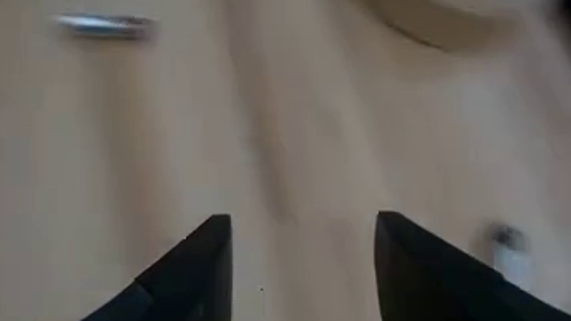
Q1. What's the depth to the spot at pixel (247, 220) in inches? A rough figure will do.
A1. 9 inches

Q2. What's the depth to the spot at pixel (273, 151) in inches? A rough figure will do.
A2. 10 inches

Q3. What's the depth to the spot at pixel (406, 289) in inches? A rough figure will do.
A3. 3 inches

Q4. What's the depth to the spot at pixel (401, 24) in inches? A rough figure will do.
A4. 13 inches

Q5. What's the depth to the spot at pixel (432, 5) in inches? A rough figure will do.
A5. 12 inches

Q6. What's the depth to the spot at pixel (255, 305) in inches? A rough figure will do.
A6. 9 inches

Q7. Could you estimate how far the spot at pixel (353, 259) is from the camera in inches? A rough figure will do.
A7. 10 inches

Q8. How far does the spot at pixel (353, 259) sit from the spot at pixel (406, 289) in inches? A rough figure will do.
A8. 6 inches

